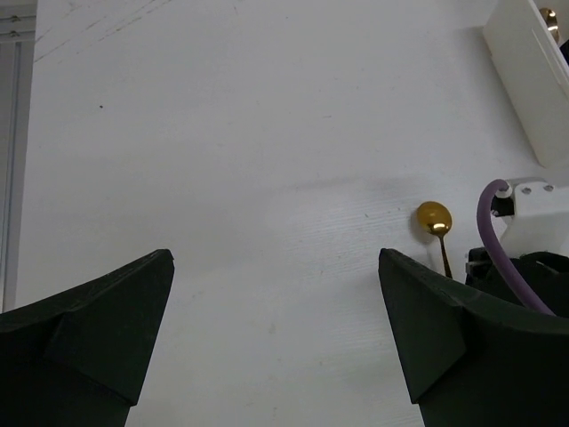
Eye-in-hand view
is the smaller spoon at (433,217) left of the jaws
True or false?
false
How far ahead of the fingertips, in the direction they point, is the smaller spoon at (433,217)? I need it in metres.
About 0.177 metres, forward only.
